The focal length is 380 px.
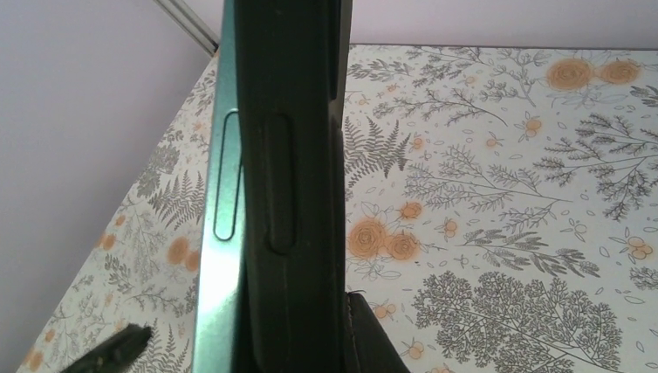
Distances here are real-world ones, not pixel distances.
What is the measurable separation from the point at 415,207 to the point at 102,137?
22.62 inches

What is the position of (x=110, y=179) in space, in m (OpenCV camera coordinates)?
(-0.408, -0.013, 0.690)

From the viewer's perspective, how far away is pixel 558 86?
0.376 m

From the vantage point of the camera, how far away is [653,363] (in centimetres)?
26.1

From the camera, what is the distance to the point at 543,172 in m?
0.349

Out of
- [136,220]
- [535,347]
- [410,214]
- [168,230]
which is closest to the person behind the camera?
[535,347]

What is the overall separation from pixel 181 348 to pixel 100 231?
14.44 inches

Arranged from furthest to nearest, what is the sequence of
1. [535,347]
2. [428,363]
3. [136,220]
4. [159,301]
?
[136,220], [159,301], [428,363], [535,347]

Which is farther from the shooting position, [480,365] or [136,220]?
[136,220]

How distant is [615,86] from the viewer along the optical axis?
35.1cm

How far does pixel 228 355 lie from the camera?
0.174 ft

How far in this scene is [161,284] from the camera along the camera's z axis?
1.705ft

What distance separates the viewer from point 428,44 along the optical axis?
490 mm

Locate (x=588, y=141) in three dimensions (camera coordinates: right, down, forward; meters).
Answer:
(0.237, -0.041, 0.341)

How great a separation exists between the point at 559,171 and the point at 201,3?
24.96 inches

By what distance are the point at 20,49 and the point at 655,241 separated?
791 mm

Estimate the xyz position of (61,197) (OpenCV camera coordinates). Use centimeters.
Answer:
(-46.0, 2.0, 63.3)

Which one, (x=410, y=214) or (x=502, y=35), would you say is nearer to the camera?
(x=410, y=214)

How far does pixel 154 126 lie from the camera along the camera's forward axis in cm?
73.1

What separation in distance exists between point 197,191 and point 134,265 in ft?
0.481

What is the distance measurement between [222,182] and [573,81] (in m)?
0.424

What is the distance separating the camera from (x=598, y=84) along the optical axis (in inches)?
14.14

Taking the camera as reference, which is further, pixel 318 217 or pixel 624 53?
pixel 624 53
